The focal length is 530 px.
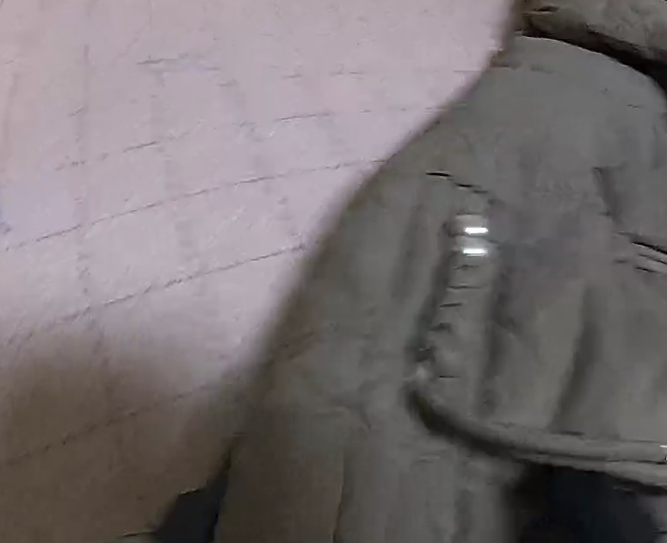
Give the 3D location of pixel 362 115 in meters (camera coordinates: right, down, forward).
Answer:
(0.012, -0.069, 0.228)

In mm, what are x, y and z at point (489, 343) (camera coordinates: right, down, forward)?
(37, 17, 123)

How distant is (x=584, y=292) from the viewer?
0.443 ft

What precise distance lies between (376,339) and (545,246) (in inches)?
2.36

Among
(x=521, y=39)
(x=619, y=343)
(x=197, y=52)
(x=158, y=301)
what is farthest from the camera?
(x=521, y=39)

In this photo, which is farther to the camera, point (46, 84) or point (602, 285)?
point (46, 84)

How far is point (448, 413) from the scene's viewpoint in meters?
0.108

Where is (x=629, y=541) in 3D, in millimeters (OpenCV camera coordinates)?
(47, 44, 69)

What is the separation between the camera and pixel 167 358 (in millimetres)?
139

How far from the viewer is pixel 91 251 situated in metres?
0.158

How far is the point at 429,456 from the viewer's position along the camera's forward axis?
10.4cm

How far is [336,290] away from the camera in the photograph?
0.443ft

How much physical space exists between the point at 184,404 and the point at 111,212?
0.075 metres

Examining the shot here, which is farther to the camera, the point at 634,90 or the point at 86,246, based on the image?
the point at 634,90

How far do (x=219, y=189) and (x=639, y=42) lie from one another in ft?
0.872

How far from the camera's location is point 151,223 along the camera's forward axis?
16.8cm

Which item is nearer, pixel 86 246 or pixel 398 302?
pixel 398 302

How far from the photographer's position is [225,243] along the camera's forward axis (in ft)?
0.546

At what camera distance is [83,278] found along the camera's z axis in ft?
0.495

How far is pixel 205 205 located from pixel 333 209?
0.044m

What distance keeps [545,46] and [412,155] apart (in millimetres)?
157

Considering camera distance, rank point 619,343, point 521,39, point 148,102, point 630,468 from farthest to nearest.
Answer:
point 521,39 → point 148,102 → point 619,343 → point 630,468

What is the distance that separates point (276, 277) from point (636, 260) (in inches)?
4.69
